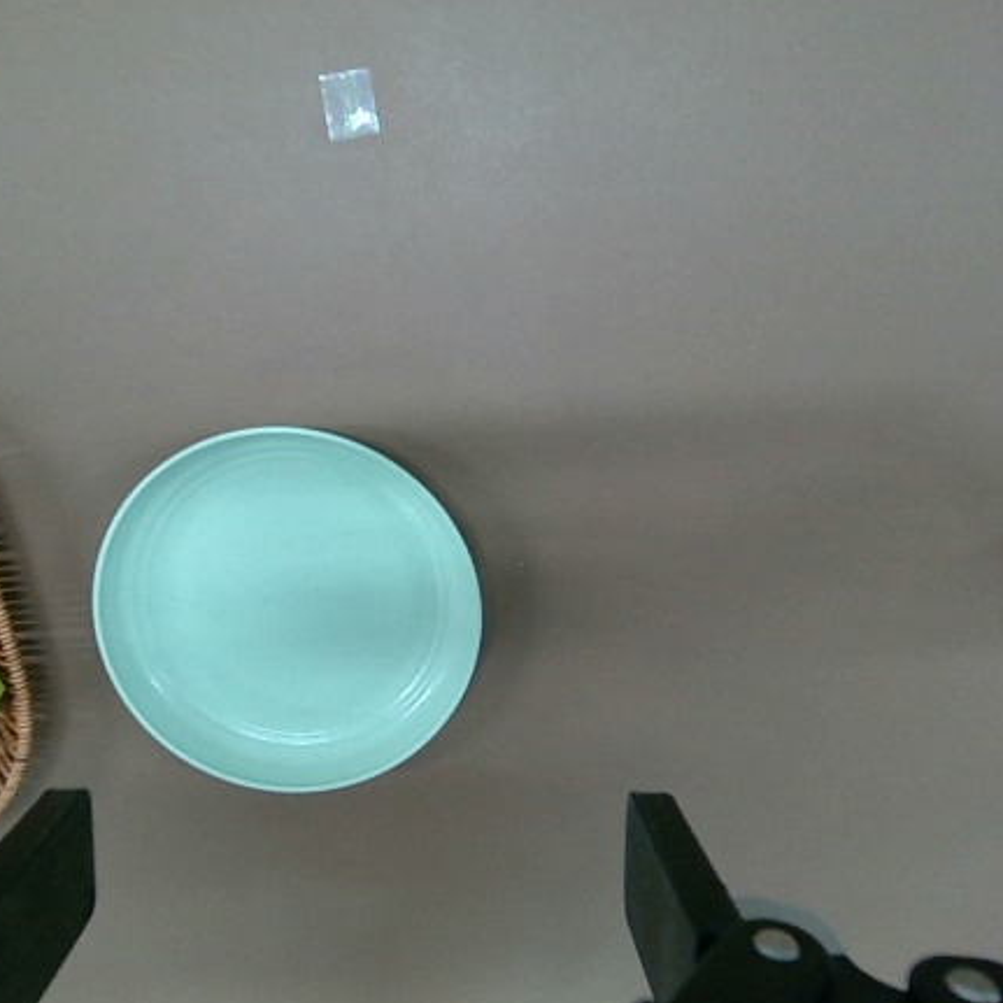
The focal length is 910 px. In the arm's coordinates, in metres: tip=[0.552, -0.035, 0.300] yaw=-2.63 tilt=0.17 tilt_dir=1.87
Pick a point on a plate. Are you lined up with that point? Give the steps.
Plate: at (285, 608)
Going straight down, the gripper lands at: (419, 442)
Error right in the picture ~ -0.073 m
Error up in the picture ~ -0.089 m
Picture right, in the arm's axes = (cos(yaw), sin(yaw)) = (cos(-2.63), sin(-2.63)) = (-0.872, -0.490)
Picture up, in the arm's axes = (-sin(yaw), cos(yaw)) = (0.490, -0.872)
Move = error right * picture right + error up * picture up = -0.073 * (-0.872, -0.490) + (-0.089) * (0.490, -0.872) = (0.020, 0.113) m
New position = tip + move = (0.552, -0.035) + (0.020, 0.113) = (0.572, 0.078) m
Distance to move = sqrt(0.020**2 + 0.113**2) = 0.115 m
Lined up (within 0.02 m)? 0.115 >= 0.02, so no
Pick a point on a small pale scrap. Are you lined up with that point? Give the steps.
Small pale scrap: at (350, 108)
Going straight down, the gripper lands at: (419, 442)
Error right in the picture ~ -0.031 m
Error up in the picture ~ 0.162 m
Picture right, in the arm's axes = (cos(yaw), sin(yaw)) = (cos(-2.63), sin(-2.63)) = (-0.872, -0.490)
Picture up, in the arm's axes = (-sin(yaw), cos(yaw)) = (0.490, -0.872)
Move = error right * picture right + error up * picture up = -0.031 * (-0.872, -0.490) + 0.162 * (0.490, -0.872) = (0.106, -0.126) m
New position = tip + move = (0.552, -0.035) + (0.106, -0.126) = (0.658, -0.161) m
Distance to move = sqrt(0.106**2 + (-0.126)**2) = 0.165 m
Lined up (within 0.02 m)? 0.165 >= 0.02, so no
